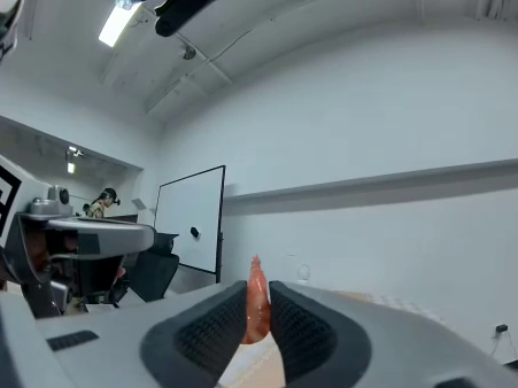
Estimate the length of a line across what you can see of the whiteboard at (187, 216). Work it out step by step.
Actual size ≈ 87.8 cm
Opposite edges: (184, 266), (191, 175)
Size in the image = √((191 - 184)² + (266 - 175)²) = 91 px
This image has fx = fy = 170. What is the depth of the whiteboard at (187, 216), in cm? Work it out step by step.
Distance from the camera = focal length × actual size / size in the image = 170 × 87.8 / 91 = 164.0 cm
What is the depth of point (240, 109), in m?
1.74
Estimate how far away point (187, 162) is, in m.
2.10
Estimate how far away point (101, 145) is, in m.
2.02
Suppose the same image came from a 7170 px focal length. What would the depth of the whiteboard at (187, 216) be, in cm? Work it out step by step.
Distance from the camera = focal length × actual size / size in the image = 7170 × 87.8 / 91 = 6917.9 cm
